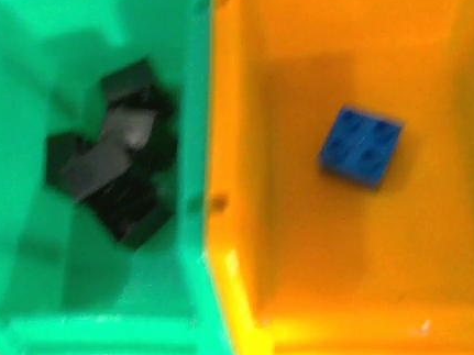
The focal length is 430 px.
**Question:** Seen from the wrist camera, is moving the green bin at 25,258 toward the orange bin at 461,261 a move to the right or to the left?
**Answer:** Right

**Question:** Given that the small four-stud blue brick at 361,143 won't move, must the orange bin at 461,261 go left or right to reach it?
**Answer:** Left

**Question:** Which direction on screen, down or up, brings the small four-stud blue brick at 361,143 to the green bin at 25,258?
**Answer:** Down

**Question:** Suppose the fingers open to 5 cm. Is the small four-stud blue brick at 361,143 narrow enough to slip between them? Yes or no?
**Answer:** Yes

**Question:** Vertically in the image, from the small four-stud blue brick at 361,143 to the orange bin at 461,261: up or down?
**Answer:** Down

